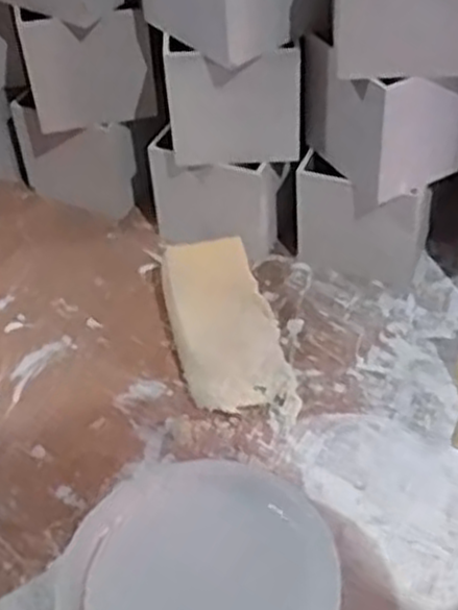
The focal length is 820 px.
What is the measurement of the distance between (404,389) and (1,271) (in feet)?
1.313

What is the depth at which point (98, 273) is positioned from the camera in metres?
0.802

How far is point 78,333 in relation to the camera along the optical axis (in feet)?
2.455

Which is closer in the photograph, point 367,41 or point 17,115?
point 367,41

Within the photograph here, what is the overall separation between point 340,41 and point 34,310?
1.193ft

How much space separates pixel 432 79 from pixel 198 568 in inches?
15.67

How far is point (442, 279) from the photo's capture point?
76.2cm

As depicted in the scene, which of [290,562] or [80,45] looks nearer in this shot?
[290,562]

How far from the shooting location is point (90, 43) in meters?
0.738

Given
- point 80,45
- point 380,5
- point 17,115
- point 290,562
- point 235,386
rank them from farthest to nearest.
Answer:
1. point 17,115
2. point 80,45
3. point 235,386
4. point 380,5
5. point 290,562

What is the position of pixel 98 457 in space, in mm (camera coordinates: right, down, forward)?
(-102, 120, 655)

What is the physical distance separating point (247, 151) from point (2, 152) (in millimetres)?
316

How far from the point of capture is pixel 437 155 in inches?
26.77

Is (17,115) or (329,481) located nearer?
(329,481)

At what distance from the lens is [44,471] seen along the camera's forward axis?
644 millimetres

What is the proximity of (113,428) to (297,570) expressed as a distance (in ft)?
0.708

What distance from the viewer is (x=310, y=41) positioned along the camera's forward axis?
68.4 centimetres

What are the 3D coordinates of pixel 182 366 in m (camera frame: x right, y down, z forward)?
(-0.040, 0.053, 0.708)

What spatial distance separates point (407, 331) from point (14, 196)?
1.449 feet

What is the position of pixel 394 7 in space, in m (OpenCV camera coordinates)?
(0.119, -0.213, 0.585)

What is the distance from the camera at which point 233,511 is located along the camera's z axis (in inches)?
21.79

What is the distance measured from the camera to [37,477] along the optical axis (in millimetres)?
640

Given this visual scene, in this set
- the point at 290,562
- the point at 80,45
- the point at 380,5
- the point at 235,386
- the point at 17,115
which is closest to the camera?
the point at 290,562
